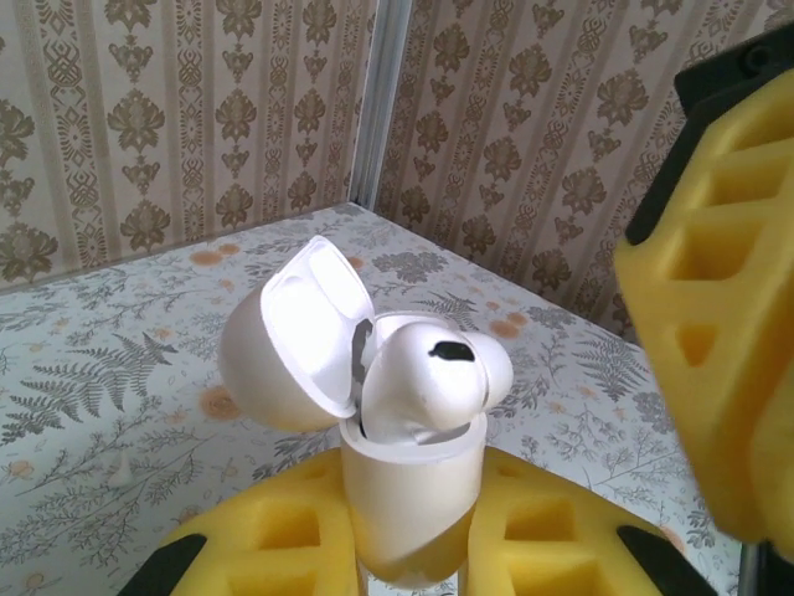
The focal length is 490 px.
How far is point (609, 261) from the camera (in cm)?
73.1
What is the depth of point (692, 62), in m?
0.594
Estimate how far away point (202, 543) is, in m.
0.059
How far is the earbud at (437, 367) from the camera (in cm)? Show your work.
Actual size: about 1.4 cm
Endpoints: (437, 324), (437, 432)
Size in pixels = 432 - 324 = 108 px
Distance = focal length * actual size / size in pixels = 490 * 1.4 / 108 = 6.4 cm
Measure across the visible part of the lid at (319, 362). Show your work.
Actual size: about 2.0 cm
Endpoints: (254, 290), (356, 403)
Size in pixels = sqrt((356 - 254)^2 + (403 - 290)^2) = 152 px
